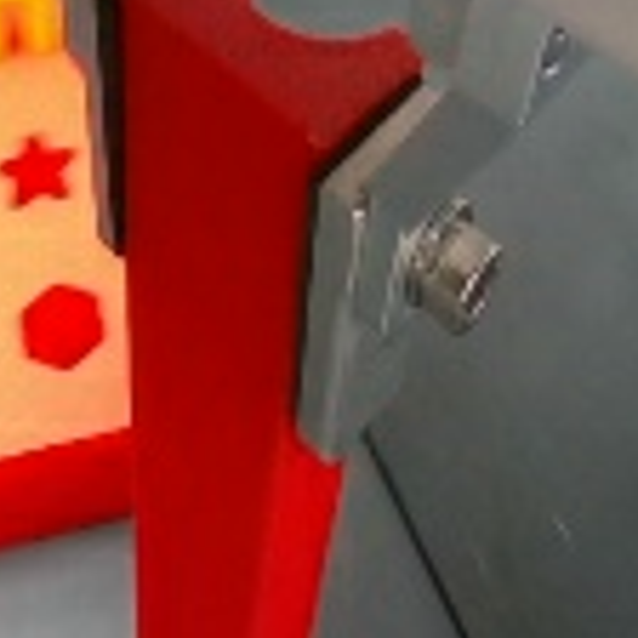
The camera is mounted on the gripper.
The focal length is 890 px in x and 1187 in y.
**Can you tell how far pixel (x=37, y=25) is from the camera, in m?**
0.429 m

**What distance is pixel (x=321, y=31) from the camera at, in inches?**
17.9 in

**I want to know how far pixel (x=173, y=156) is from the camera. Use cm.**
14.3 cm

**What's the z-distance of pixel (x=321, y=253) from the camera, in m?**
0.125 m

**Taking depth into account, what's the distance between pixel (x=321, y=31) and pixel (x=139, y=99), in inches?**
12.7 in

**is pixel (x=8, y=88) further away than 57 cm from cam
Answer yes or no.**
No

